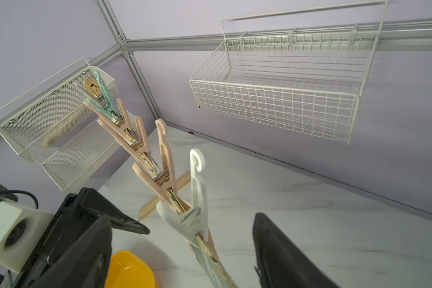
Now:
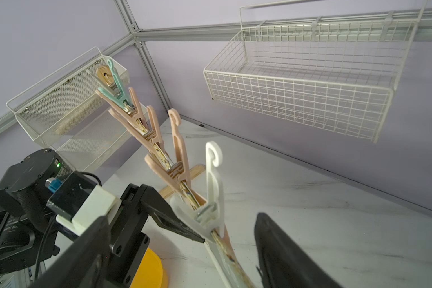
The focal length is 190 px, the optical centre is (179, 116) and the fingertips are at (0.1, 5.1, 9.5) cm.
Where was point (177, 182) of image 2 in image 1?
[163, 190]
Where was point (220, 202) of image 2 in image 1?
[204, 207]
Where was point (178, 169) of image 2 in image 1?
[165, 177]
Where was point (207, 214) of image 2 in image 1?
[191, 219]
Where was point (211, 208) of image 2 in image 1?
[195, 212]
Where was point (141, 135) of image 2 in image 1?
[129, 145]
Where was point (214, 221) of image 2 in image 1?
[198, 225]
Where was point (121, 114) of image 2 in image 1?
[109, 125]
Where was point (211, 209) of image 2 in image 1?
[195, 214]
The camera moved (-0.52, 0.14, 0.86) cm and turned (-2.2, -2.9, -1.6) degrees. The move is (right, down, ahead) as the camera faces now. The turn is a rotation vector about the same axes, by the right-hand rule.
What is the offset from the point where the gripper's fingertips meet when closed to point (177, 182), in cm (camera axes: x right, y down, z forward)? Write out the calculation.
Same point in image 1: (163, 190)
Lens distortion: small
With the camera's turn undone = (163, 190) rotated by (2.2, 2.9, 1.6) degrees = (171, 181)
Shift in x = 171 − 177 = -6 px, too small to triangulate
Depth by eye ≈ 16.5 cm
Right of the camera ≈ -0.2 cm
Down from the camera ≈ 5.4 cm
From the fingertips = (right, down, depth) − fingertips = (-0.2, 5.4, 16.5) − (0.1, 5.1, 9.5) = (-0.3, 0.3, 7.0) cm
If I closed now, would that point be between the fingertips? no
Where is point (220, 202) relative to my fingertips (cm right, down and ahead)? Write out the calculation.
Same point in image 1: (204, 207)
Lens distortion: small
With the camera's turn undone = (204, 207) rotated by (2.2, 2.9, 1.6) degrees = (211, 200)
Shift in x = 211 − 220 = -9 px, too small to triangulate
Depth by eye ≈ 12.6 cm
Right of the camera ≈ 2.7 cm
Down from the camera ≈ 5.3 cm
From the fingertips = (right, down, depth) − fingertips = (2.7, 5.3, 12.6) − (0.1, 5.1, 9.5) = (2.6, 0.2, 3.1) cm
If I closed now, would that point be between the fingertips? no
